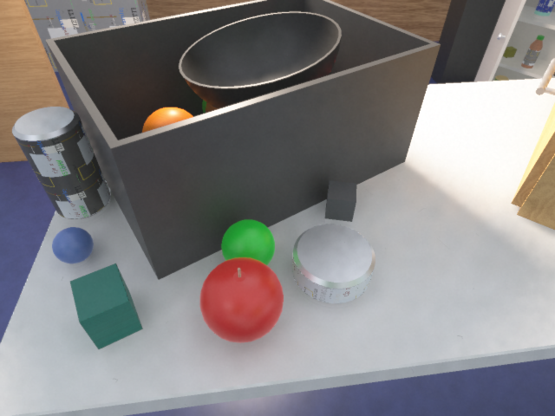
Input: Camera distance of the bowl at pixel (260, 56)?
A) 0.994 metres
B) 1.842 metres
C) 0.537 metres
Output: C)
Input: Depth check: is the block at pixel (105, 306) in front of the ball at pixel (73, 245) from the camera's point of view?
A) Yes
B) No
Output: A)
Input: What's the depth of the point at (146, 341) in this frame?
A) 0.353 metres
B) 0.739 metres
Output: A)
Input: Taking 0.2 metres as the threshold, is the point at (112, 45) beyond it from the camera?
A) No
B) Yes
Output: B)
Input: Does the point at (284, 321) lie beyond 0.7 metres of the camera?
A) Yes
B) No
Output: B)
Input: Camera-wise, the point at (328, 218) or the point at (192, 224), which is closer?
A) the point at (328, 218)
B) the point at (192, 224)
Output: B)
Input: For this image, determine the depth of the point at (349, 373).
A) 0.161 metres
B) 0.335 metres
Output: B)
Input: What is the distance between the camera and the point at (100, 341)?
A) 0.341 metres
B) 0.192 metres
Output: A)
